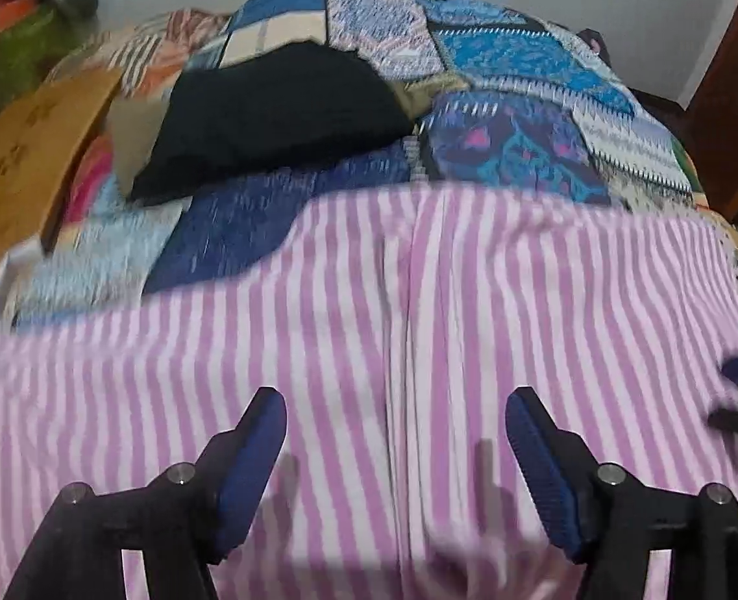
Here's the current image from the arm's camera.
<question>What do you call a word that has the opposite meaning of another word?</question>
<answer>It is called an antonym.</answer>
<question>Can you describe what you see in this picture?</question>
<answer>Two dark gripper fingers with blue pads are held over a striped pink and white cloth, which lies on a colorful patchwork cover with a folded black cloth behind it.</answer>
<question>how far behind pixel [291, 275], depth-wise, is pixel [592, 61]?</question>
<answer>301 millimetres</answer>
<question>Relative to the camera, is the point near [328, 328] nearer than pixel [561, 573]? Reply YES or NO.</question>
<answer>NO</answer>
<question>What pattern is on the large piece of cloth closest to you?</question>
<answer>It has pink and white stripes.</answer>
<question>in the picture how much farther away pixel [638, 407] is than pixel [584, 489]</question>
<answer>89 millimetres</answer>
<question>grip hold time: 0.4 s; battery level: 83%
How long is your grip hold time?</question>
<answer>The grip hold time is 0.4 s.</answer>
